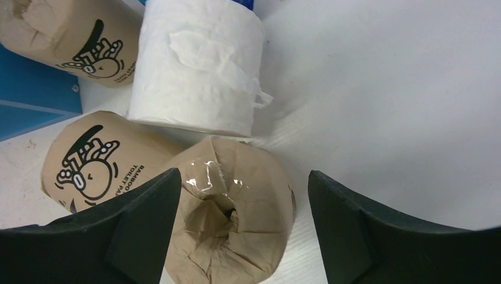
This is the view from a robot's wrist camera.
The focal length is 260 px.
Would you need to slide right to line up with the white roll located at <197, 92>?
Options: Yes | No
No

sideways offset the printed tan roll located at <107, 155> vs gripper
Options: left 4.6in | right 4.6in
left 4.6in

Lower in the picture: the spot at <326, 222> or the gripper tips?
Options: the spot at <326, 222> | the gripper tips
the spot at <326, 222>

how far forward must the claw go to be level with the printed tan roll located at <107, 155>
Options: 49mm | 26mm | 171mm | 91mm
49mm

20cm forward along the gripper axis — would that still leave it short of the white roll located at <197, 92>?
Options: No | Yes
No

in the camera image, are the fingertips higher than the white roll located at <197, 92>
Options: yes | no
no

